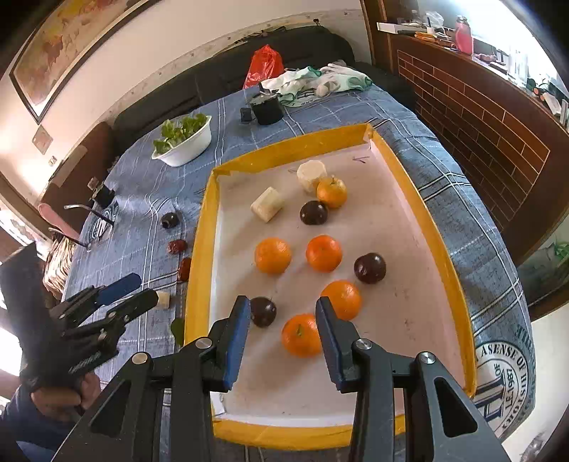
depth of the desk at (445, 167): 215 millimeters
true distance the desk at (445, 167) to the point at (332, 327): 269 millimeters
camera range to the point at (274, 383): 170 millimeters
closer: the point at (169, 374) or the point at (180, 138): the point at (169, 374)
measured depth of the point at (332, 327): 91 millimeters
the point at (125, 375) range from camera: 53 millimeters
